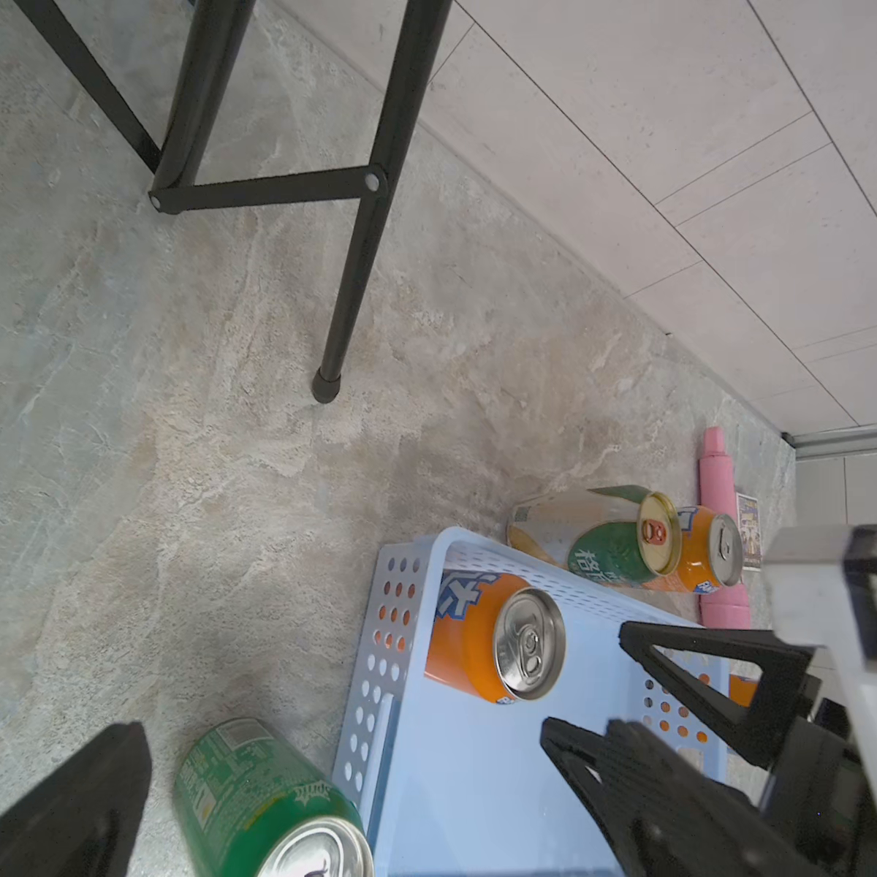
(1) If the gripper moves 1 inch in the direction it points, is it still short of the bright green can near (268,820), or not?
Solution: Yes
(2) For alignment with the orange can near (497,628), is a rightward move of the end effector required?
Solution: Yes
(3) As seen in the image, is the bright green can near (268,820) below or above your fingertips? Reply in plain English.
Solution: In the image, the bright green can near (268,820) is below the fingertips.
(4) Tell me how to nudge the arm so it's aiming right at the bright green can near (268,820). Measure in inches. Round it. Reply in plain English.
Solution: Needs 2 inches left and 4 inches down to point at the bright green can near (268,820).
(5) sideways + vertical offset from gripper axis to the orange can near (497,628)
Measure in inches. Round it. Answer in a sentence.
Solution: To line the gripper up with the orange can near (497,628) in its own frame, it should move 2 inches right and 4 inches down.
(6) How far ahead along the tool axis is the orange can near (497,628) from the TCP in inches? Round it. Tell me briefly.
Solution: 5 inches.
